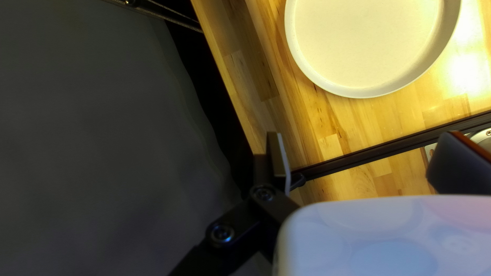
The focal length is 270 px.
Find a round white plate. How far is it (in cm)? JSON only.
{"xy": [363, 46], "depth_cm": 43.2}
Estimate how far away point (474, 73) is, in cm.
42.6
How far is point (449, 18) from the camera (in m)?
0.399
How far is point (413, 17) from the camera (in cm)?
41.2
